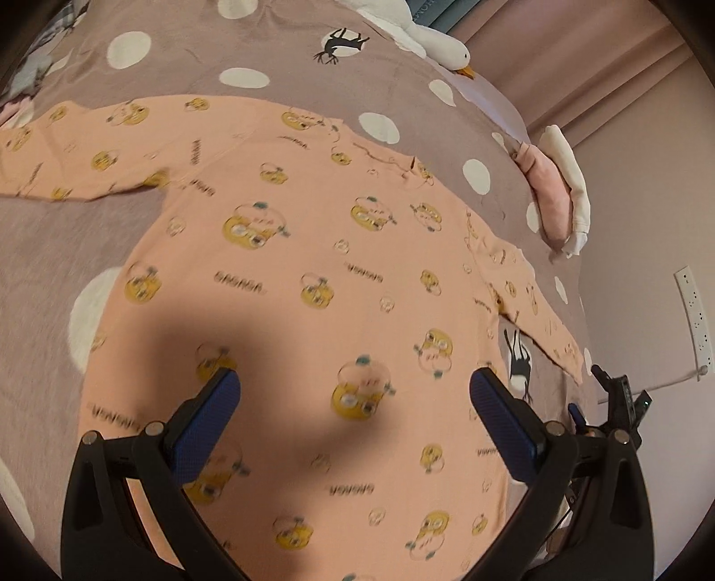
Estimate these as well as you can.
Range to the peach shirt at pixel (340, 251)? ~8.6 in.
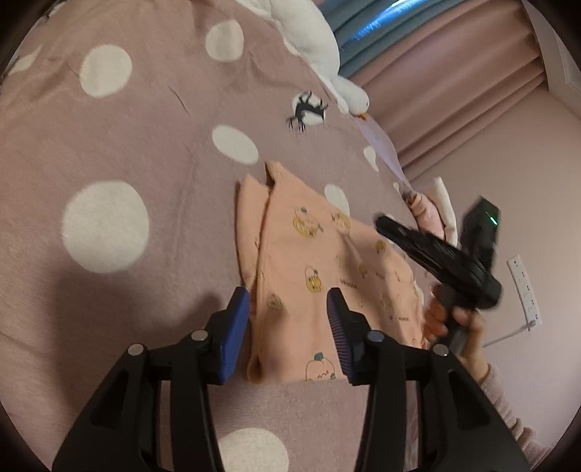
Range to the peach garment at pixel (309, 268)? ~8.9 in.
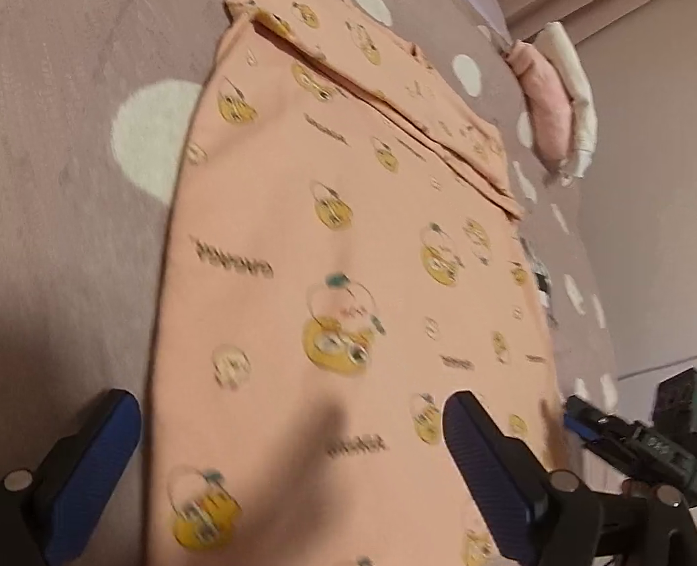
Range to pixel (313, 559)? ~4.7 in.
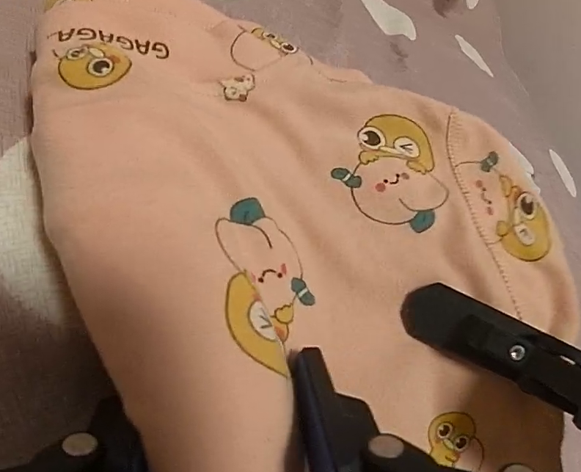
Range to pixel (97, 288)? ~3.7 in.
